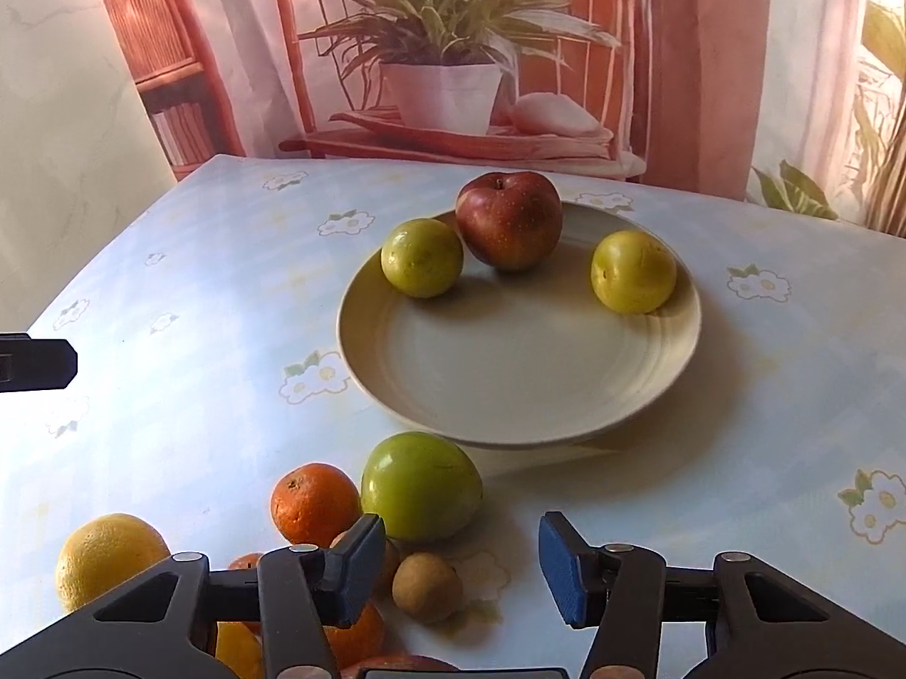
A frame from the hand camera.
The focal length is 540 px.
Input: how far the plate near 523,359 from the apple near 508,215
Output: 81 millimeters
Input: how far away is the green fruit near 421,485 from the camera in this shot
Output: 198 millimeters
Input: Compute the depth of the plate near 523,359 in camera coordinates.
Output: 279 millimeters
Input: What width must the gripper clear to close on the green fruit near 421,485?
Output: 47 millimeters
Input: Estimate the true distance between the yellow fruit near 112,549 and the green fruit near 421,485.
Output: 138 millimeters
Input: Which object, the yellow fruit near 112,549 or the apple near 508,215, has more distance to the camera?
Output: The apple
